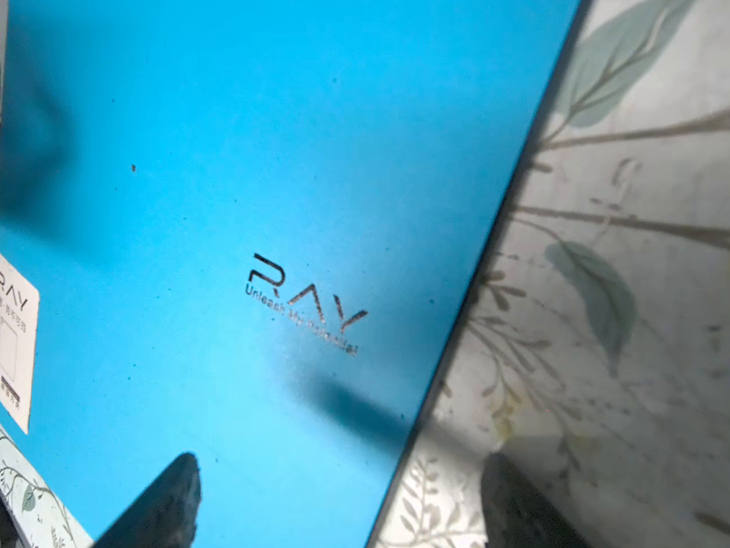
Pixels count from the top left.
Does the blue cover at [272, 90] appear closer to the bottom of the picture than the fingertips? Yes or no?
No

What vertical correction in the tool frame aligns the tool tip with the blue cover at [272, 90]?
Up by 0.077 metres

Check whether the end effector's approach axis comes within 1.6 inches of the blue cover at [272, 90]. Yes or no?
No

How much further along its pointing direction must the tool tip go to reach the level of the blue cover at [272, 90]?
Approx. 0.062 metres

